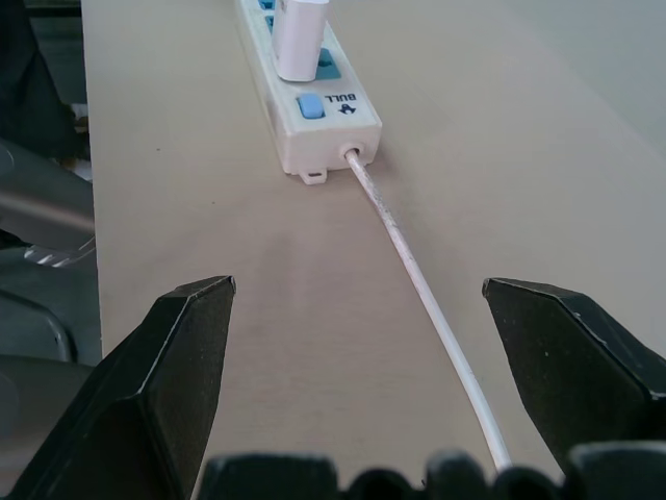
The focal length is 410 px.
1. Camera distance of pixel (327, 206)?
About 24.2 centimeters.
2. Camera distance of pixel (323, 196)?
About 24.6 centimeters.
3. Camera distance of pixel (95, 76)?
About 27.5 centimeters.
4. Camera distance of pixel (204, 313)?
About 8.0 centimeters.
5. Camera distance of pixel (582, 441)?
About 6.7 centimeters.
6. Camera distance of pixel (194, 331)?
About 7.4 centimeters.
